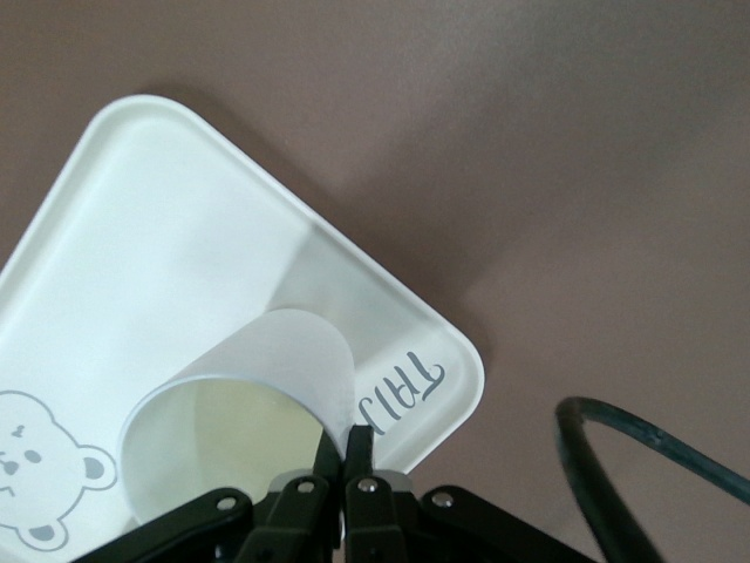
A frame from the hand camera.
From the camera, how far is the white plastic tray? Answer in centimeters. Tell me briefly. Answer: About 21.5 cm from the camera.
